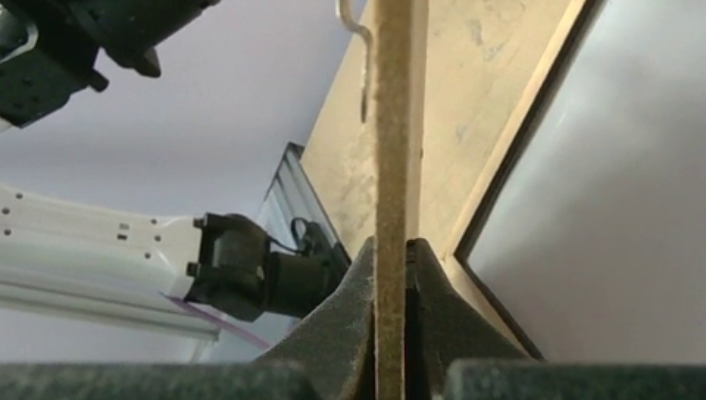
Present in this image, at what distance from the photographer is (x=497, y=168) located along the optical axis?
0.46 metres

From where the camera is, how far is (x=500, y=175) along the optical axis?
465 mm

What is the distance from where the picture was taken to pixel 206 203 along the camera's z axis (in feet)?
3.07

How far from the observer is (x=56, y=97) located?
365 mm

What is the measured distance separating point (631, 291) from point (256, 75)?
626mm

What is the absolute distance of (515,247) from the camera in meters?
0.43

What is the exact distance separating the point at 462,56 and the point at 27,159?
1.926ft

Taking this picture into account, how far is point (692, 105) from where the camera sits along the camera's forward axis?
0.33 m

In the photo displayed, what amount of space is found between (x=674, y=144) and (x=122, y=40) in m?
0.30

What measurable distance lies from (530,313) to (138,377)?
0.40 metres

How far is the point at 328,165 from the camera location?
78.0cm

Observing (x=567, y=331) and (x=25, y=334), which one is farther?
(x=25, y=334)

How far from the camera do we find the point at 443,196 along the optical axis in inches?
20.98

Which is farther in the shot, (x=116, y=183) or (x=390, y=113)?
(x=116, y=183)

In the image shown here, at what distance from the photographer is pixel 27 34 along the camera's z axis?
338mm

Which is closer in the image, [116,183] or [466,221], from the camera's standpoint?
[466,221]

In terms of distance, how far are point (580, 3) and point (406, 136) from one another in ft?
1.32

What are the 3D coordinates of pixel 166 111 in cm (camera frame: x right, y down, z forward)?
(-24.1, -11.7, 85.3)

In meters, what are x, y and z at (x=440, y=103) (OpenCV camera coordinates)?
(0.080, -0.087, 0.574)

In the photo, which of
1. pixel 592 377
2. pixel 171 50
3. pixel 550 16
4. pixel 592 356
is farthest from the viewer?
pixel 171 50

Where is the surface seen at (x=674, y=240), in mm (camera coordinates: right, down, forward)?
(168, 21, 321)

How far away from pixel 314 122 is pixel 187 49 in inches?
7.70

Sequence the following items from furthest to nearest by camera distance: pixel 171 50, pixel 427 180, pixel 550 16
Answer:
1. pixel 171 50
2. pixel 427 180
3. pixel 550 16
